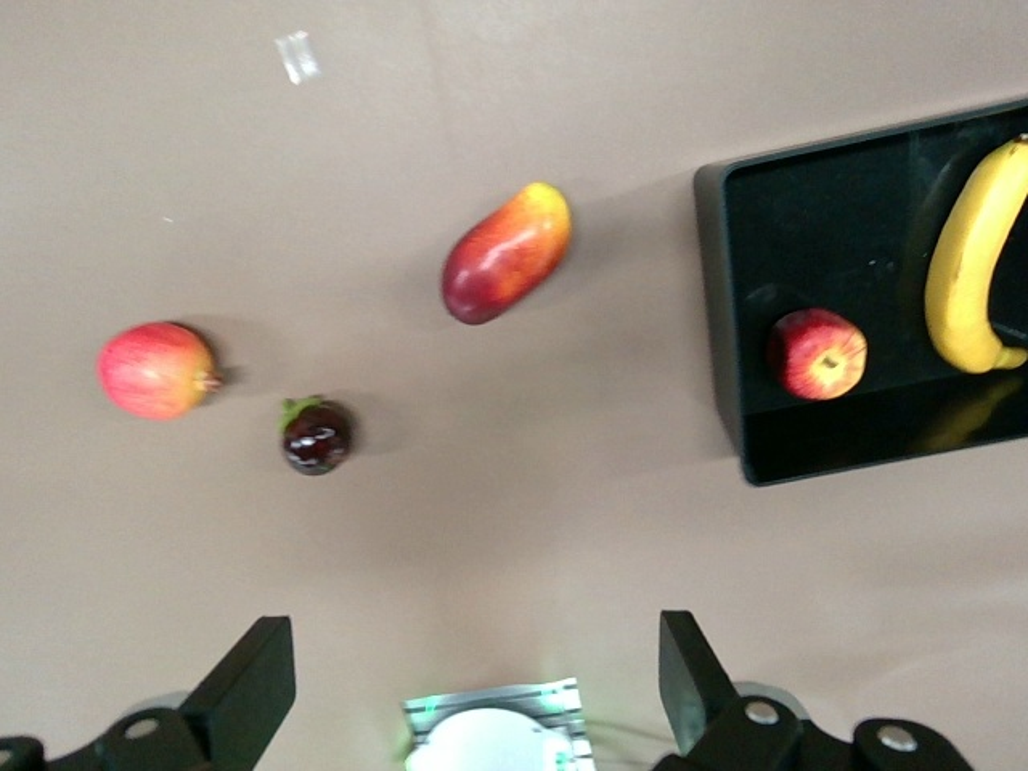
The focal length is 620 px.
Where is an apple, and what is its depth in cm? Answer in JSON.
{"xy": [815, 352], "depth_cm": 47.3}
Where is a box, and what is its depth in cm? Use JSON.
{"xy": [725, 307], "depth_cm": 44.7}
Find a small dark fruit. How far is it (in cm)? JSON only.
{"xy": [318, 437], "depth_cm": 51.4}
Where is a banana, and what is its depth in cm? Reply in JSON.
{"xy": [967, 265], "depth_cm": 47.4}
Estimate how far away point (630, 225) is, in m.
0.50
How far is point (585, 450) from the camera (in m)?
0.58
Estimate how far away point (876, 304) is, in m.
0.52
